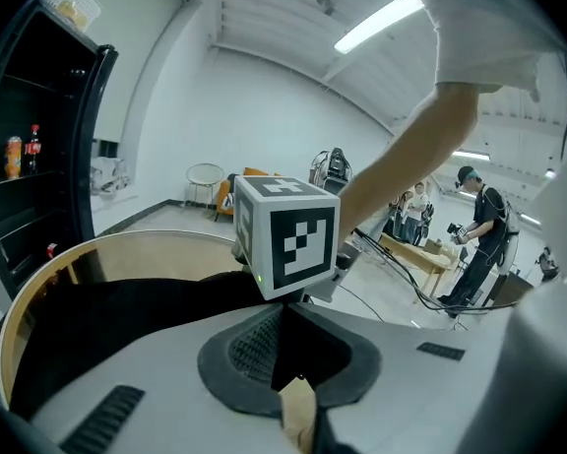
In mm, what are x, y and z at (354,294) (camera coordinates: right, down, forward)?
(609, 581, 1130)

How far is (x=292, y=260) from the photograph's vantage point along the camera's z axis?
0.089 meters

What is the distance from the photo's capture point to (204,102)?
171.2 centimetres

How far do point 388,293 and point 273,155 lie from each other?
2502 millimetres

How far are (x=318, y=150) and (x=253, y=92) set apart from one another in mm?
1498

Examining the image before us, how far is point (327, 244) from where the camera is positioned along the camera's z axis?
0.099m

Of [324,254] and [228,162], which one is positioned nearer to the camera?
[324,254]

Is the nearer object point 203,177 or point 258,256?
point 258,256

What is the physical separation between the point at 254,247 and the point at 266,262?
14mm

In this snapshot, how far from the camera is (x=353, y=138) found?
2.611 m

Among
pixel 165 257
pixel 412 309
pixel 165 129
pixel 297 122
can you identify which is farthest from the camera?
pixel 297 122

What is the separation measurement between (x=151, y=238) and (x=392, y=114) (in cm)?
422.6

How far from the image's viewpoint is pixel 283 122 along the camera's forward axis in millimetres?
2184

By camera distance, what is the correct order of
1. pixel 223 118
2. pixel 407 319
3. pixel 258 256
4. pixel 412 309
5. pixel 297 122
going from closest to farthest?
pixel 258 256
pixel 407 319
pixel 412 309
pixel 223 118
pixel 297 122

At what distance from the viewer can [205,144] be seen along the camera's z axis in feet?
6.434

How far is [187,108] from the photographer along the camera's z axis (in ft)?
5.447

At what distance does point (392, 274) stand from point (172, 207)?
128.33 inches

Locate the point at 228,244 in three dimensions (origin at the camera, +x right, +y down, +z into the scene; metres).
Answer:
(-0.179, 0.058, 0.469)

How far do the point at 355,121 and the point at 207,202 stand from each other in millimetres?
3274

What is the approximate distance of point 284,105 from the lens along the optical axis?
2.083 m

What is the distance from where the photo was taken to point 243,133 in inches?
81.95

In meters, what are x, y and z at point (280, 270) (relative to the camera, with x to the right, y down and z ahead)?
(-0.002, 0.026, 0.087)

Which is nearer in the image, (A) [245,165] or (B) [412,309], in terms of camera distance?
(B) [412,309]
